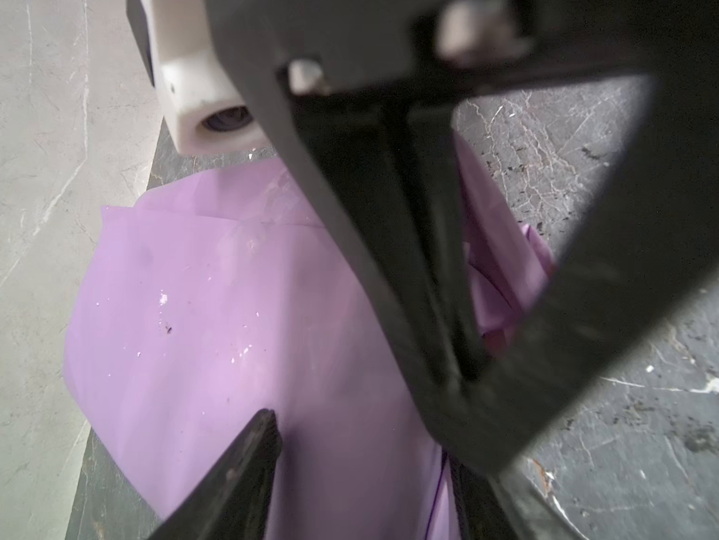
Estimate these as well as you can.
[INFO] measured distance the paper near (186,303) to the spot at (221,381): 1.6 inches
[INFO] the paper near (186,303) depth: 5.3 inches
[INFO] the spot at (41,209)–the spot at (109,460) distance: 10.2 inches
[INFO] the spot at (179,292) camera range: 5.5 inches
[INFO] the spot at (109,460) depth value: 11.7 inches
[INFO] true distance the spot at (446,446) to the spot at (179,292): 4.9 inches
[INFO] depth reading for the spot at (121,334): 6.3 inches
